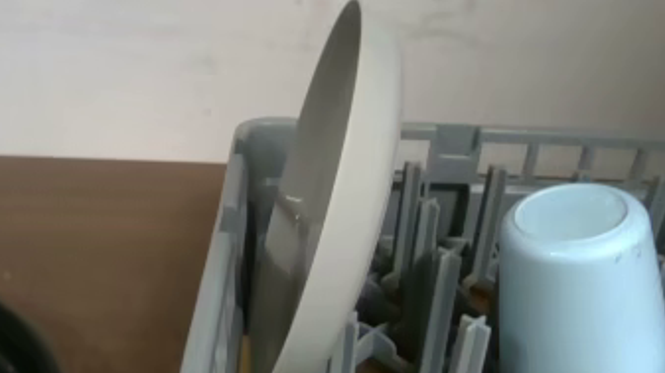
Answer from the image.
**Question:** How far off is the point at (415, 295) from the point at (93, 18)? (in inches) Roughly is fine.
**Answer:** 15

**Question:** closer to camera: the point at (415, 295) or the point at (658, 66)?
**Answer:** point at (415, 295)

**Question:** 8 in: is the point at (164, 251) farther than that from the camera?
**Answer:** Yep.

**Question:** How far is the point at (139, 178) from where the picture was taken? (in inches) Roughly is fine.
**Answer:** 23

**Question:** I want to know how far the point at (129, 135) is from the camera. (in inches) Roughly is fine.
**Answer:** 24

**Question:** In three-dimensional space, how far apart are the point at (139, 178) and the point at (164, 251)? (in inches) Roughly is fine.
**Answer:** 5

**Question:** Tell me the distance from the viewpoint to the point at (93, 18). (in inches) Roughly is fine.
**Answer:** 22

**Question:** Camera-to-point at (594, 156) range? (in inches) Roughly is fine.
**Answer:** 19

